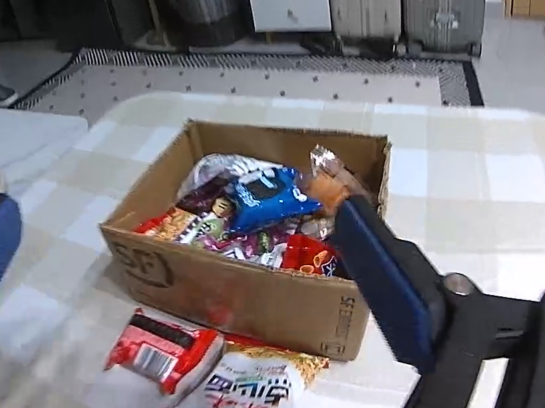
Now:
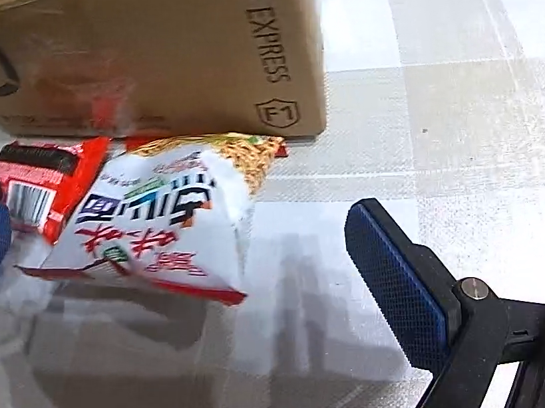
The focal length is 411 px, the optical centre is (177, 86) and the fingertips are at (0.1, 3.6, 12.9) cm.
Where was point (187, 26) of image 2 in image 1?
[303, 306]
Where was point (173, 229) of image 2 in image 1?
[266, 406]
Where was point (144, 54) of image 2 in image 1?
[269, 307]
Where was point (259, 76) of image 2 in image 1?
[331, 333]
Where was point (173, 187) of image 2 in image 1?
[268, 383]
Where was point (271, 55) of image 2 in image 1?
[342, 327]
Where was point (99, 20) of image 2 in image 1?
[249, 284]
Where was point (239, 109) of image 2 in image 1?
[310, 341]
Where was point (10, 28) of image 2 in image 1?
[185, 264]
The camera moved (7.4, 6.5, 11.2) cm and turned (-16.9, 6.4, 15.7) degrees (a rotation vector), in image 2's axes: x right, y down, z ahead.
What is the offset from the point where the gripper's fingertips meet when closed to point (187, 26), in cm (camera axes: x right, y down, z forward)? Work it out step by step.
Match in image 1: (303, 306)
Lens distortion: too large to triangulate
Estimated depth ≈ 14.3 cm
Right of the camera = (x - centre x) × depth / focal length = (187 - 177) × 14.3 / 411 = 0.3 cm
Down from the camera = (y - centre y) × depth / focal length = (26 - 86) × 14.3 / 411 = -2.1 cm
Offset = (right, down, depth) - fingertips = (0.3, -2.1, 14.3) - (0.1, 3.6, 12.9) = (0.2, -5.7, 1.4) cm
Between the fingers? no
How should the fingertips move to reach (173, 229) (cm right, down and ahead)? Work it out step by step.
Match in image 1: (266, 406)
Lens distortion: too large to triangulate
Estimated depth ≈ 12.9 cm
Right of the camera ≈ -0.1 cm
Down from the camera ≈ 4.7 cm
Offset = (right, down, depth) - fingertips = (-0.1, 4.7, 12.9) - (0.1, 3.6, 12.9) = (-0.2, 1.1, 0.0) cm
Between the fingers? maybe
